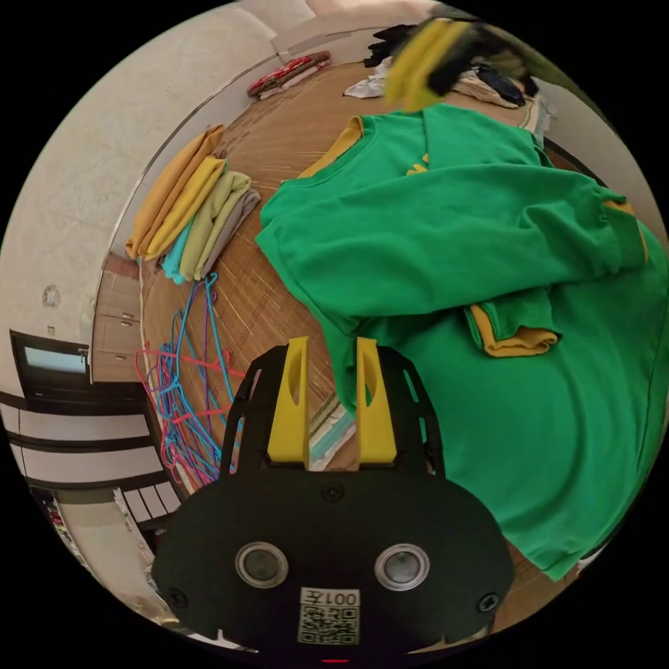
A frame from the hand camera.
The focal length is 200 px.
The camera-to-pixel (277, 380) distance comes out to 8.9 centimetres.
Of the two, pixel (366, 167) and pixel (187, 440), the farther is pixel (187, 440).
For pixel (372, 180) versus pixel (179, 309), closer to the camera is pixel (372, 180).
